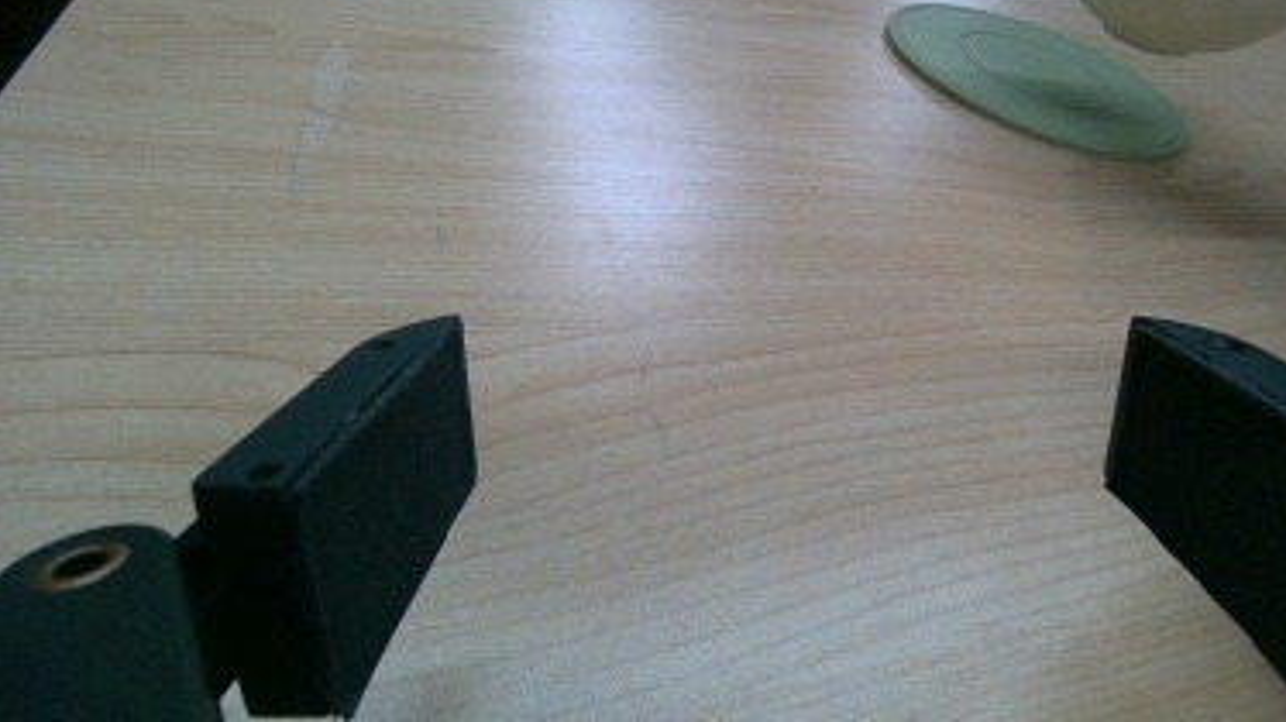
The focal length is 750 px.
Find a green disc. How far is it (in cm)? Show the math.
Location: (1002, 63)
Edge pixels: (893, 24), (1183, 140)
Span in the image = √((1183 − 893)² + (140 − 24)²) = 312 px
Physical span ≈ 15.3 cm
Depth = focal length × physical span / span in the image = 750 × 15.3 / 312 = 36.8 cm
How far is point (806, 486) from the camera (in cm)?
16.0
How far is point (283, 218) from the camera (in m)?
0.183
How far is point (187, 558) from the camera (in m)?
0.062
